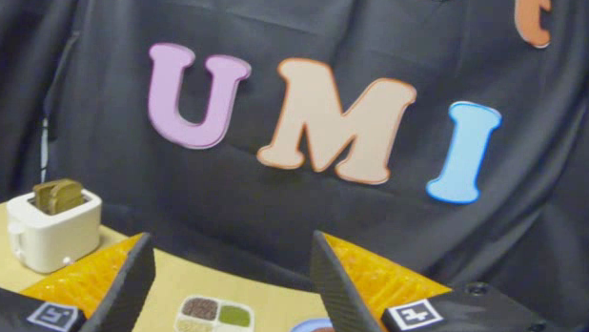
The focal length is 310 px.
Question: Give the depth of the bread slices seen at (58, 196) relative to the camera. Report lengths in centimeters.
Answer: The camera is 54.3 centimeters from the bread slices seen at (58, 196).

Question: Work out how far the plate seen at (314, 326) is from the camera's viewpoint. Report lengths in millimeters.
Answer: Its depth is about 623 millimeters.

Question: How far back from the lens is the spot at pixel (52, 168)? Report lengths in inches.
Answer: It's about 36.9 inches away.

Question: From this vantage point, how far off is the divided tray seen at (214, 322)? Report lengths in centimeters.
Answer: Close to 55.7 centimeters.

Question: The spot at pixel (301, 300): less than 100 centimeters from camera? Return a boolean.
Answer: True

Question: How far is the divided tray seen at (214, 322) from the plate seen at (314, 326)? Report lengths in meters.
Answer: About 0.219 meters, straight-line.

